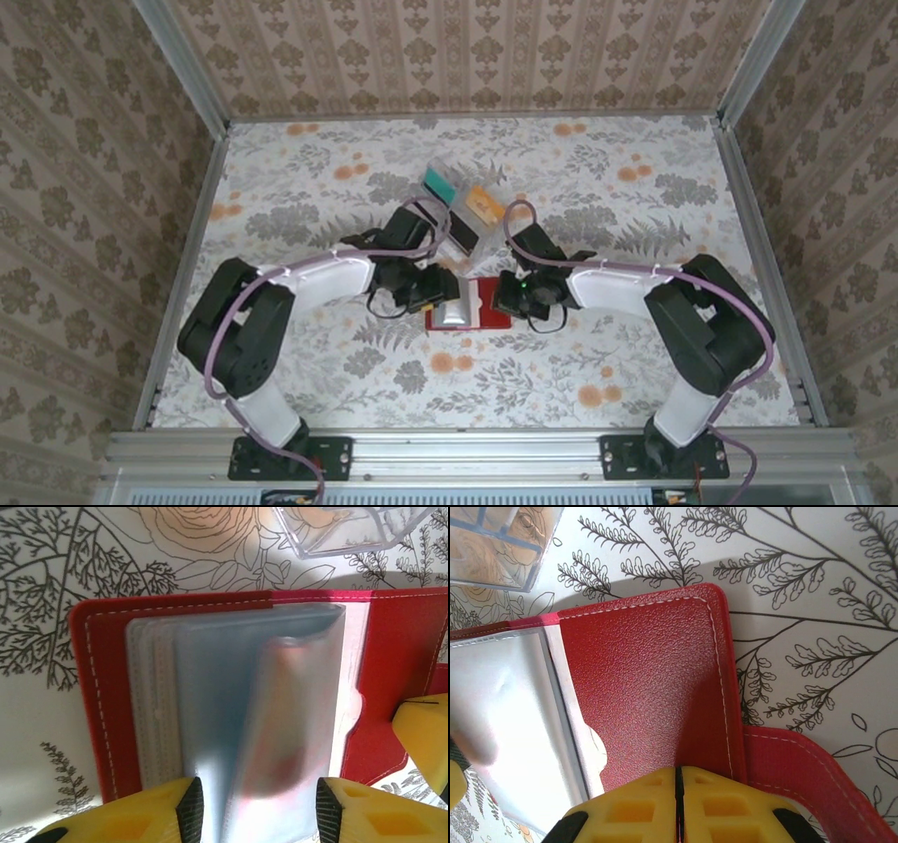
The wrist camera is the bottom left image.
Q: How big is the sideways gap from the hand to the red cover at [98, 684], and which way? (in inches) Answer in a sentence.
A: The TCP must translate sideways to align with the red cover at [98, 684], by 1.6 inches to the left.
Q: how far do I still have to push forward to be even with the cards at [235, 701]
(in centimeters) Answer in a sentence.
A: In the gripper's forward direction, the gap from the tips to the cards at [235, 701] measures 0.9 centimeters.
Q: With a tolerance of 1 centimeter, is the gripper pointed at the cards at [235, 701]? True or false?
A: false
